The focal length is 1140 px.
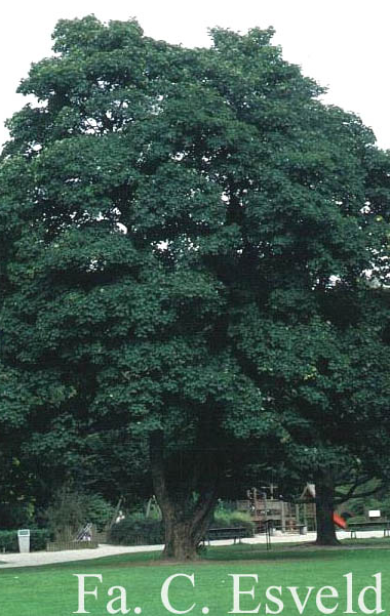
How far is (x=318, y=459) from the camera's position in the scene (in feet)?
95.4

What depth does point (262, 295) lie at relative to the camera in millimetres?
30043

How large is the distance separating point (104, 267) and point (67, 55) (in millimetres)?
7149

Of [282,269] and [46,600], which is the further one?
[282,269]

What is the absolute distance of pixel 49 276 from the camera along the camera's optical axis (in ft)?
94.8

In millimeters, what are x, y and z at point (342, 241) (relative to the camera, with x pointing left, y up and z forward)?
(-3729, 1689, 28873)

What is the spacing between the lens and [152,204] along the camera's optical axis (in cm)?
2812

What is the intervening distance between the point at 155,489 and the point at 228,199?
807cm

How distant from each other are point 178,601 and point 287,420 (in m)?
11.9

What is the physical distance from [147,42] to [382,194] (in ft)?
25.4

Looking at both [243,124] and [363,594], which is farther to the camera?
[243,124]

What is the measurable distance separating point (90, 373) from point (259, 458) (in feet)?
17.0

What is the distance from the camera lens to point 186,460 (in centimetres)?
3178

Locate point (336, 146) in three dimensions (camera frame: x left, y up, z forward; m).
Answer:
(-3.85, 4.42, 31.12)

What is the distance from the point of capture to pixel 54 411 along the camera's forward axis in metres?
29.8

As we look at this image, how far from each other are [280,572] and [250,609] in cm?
739

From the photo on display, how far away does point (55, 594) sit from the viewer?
1928 cm

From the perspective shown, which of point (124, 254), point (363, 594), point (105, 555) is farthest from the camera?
point (105, 555)

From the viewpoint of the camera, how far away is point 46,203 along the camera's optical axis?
30009mm

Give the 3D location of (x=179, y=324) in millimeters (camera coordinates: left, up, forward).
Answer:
(395, -408, 28293)

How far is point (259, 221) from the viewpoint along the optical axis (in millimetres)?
28880

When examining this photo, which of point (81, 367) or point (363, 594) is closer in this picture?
point (363, 594)

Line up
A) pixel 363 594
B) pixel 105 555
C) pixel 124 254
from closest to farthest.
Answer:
pixel 363 594 → pixel 124 254 → pixel 105 555
